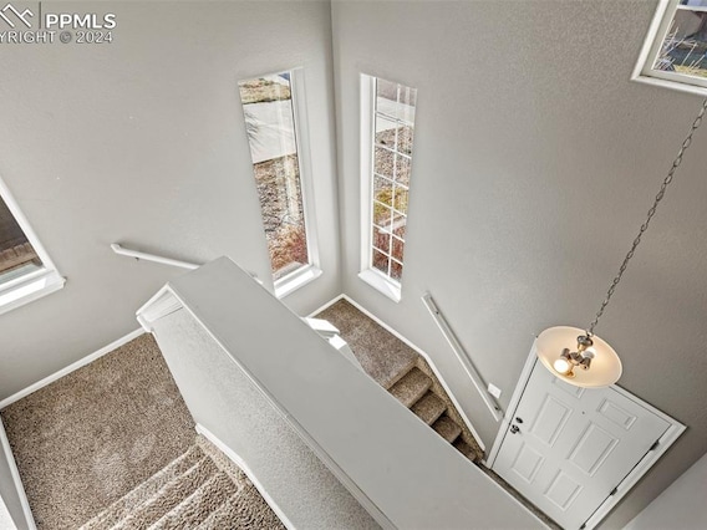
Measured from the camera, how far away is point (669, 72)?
6.81ft

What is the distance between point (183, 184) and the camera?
3361mm

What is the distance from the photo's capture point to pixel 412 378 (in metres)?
4.71

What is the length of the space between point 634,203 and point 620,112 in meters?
0.51

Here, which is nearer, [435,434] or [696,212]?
[435,434]

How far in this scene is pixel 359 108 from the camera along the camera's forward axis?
3810 millimetres

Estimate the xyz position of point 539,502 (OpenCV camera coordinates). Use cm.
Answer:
(185, 235, 412)

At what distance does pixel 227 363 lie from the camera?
64.9 inches

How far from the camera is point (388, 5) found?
3.09 m

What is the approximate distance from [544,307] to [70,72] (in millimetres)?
3520

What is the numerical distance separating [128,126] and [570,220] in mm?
3025

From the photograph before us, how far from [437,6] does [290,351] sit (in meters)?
2.58

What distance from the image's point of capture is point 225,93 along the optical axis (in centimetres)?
327

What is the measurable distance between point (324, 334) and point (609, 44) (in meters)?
2.58

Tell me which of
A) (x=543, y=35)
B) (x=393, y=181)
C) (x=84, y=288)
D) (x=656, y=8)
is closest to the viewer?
(x=656, y=8)

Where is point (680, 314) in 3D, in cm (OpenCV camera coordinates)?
(192, 29, 243)

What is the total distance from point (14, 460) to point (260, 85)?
10.9ft

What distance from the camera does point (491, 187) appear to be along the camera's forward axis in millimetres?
3070

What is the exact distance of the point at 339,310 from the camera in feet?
17.4

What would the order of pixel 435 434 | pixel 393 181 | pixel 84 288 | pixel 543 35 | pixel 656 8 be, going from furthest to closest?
1. pixel 393 181
2. pixel 84 288
3. pixel 543 35
4. pixel 656 8
5. pixel 435 434

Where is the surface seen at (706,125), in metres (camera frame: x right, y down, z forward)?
(1.69, -0.67, 1.97)

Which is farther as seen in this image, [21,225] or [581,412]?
[581,412]

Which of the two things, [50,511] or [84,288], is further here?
[84,288]
